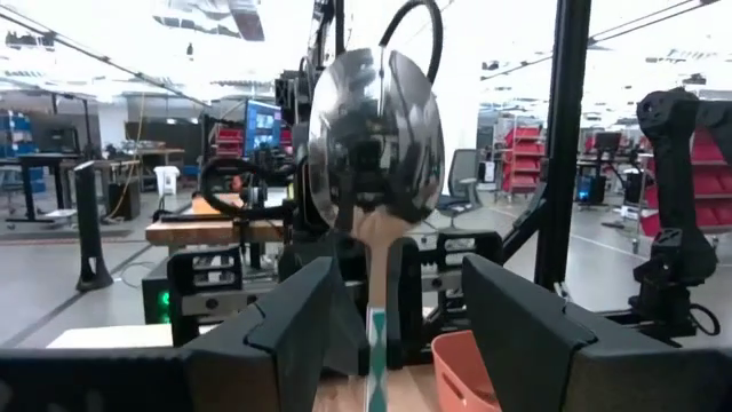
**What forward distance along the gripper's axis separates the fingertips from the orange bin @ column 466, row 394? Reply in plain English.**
Along the gripper's pointing direction, the orange bin @ column 466, row 394 lies ahead of the fingertips by 18.2 centimetres.

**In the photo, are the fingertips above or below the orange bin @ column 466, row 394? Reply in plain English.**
In the photo, the fingertips are above the orange bin @ column 466, row 394.

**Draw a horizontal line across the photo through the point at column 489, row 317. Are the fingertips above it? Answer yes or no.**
Yes.

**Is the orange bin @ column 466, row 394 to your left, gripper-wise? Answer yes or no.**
no

